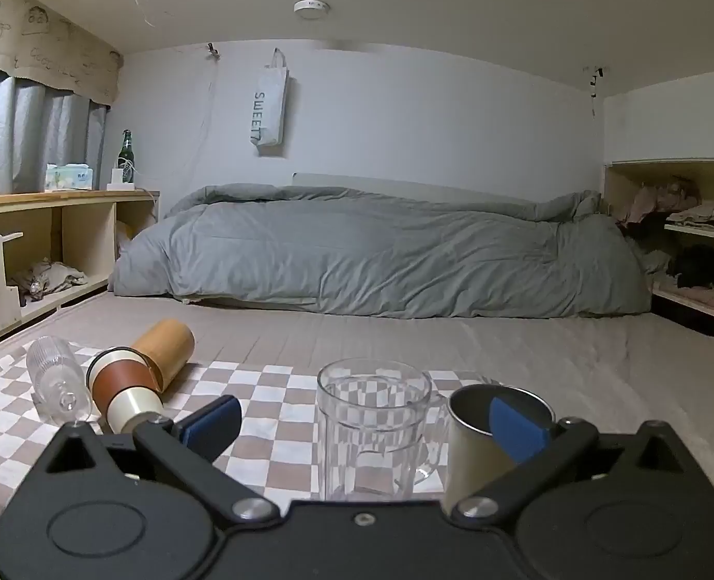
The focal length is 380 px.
<question>pixel (519, 329) or pixel (462, 153) nearer to camera
A: pixel (519, 329) B: pixel (462, 153)</question>
<answer>A</answer>
<question>pixel (237, 171) or pixel (448, 31) nearer to camera
A: pixel (448, 31) B: pixel (237, 171)</question>
<answer>A</answer>
<question>pixel (429, 208) or pixel (675, 416) nearer to camera
A: pixel (429, 208) B: pixel (675, 416)</question>
<answer>B</answer>
<question>Pixel (688, 283) — depth?
A: 482 centimeters B: 107 centimeters C: 227 centimeters D: 1025 centimeters</question>
<answer>B</answer>
<question>Could you work out the distance between pixel (519, 329) and pixel (237, 171)?
A: 1108 centimeters B: 522 centimeters C: 246 centimeters D: 116 centimeters</question>
<answer>D</answer>
<question>How far off is pixel (429, 208) from pixel (462, 153)?
A: 116 centimeters B: 47 centimeters C: 30 centimeters D: 74 centimeters</question>
<answer>C</answer>
<question>Can you measure pixel (688, 283) to pixel (448, 31)?
A: 217 centimeters B: 132 centimeters</question>
<answer>B</answer>
